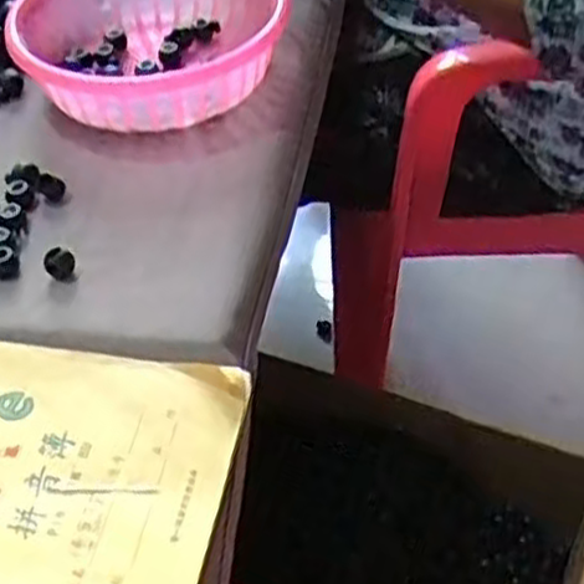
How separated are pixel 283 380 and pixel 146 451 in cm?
46.5

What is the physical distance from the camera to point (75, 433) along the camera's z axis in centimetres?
41.6

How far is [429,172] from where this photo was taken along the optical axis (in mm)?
781

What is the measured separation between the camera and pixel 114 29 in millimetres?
635

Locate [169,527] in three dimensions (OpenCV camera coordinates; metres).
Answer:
(-0.051, 0.098, 0.381)

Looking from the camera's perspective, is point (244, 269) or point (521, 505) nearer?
point (244, 269)

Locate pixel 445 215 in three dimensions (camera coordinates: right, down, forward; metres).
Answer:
(0.135, -0.067, 0.829)

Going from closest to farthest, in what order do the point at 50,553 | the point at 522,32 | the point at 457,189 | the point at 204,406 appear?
the point at 50,553
the point at 204,406
the point at 522,32
the point at 457,189

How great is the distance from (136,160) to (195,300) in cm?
12.5

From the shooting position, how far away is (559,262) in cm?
87.7

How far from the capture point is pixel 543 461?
0.84 metres

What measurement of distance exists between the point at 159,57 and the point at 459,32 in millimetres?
234

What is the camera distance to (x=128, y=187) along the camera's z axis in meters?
0.53

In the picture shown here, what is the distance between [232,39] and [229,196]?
16.9cm

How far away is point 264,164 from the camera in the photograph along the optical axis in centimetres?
54.0

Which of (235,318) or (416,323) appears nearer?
(235,318)

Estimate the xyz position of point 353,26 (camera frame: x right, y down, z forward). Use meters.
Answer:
(0.050, -0.217, 0.777)

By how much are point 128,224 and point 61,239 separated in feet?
0.12

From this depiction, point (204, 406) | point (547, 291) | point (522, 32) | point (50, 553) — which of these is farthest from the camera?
point (547, 291)

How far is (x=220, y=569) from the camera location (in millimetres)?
378

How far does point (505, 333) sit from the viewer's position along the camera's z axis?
960 mm

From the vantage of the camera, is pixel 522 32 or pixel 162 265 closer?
pixel 162 265

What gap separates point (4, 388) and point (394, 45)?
481 millimetres
